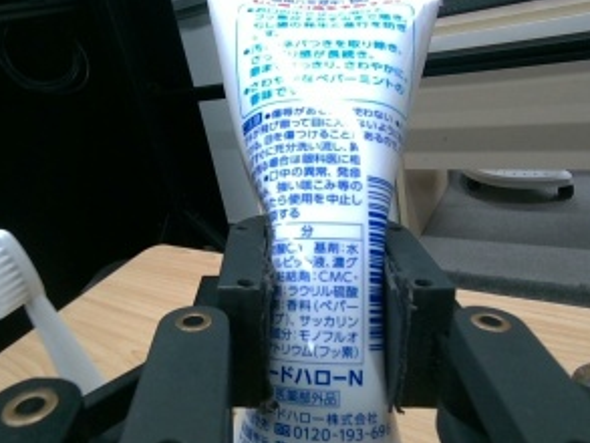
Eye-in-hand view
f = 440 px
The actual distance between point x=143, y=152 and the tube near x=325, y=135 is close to 149.0 cm.
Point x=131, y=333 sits 45.8 cm from the camera.
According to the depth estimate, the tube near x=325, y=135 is 9.0 cm from the camera.
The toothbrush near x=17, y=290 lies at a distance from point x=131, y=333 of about 35.6 cm.
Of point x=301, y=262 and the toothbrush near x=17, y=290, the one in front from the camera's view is point x=301, y=262.
